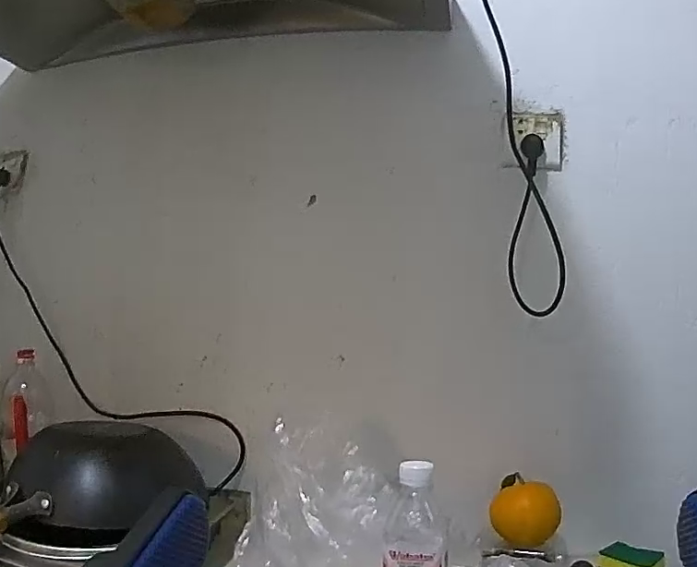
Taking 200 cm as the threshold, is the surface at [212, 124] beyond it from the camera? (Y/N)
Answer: N
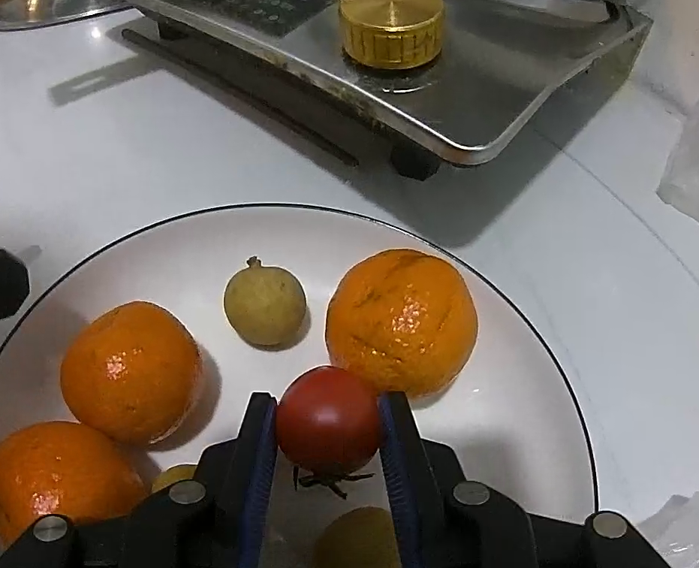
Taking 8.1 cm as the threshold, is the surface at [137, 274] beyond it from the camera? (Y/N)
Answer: Y
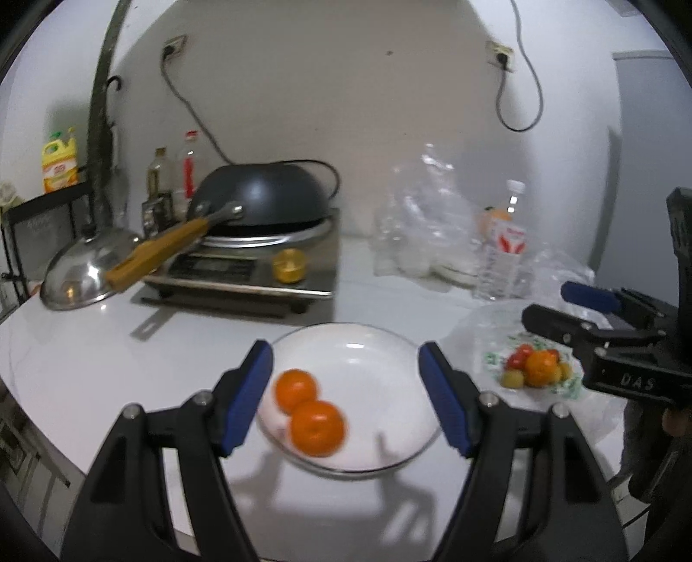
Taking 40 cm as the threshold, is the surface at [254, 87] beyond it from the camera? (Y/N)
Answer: Y
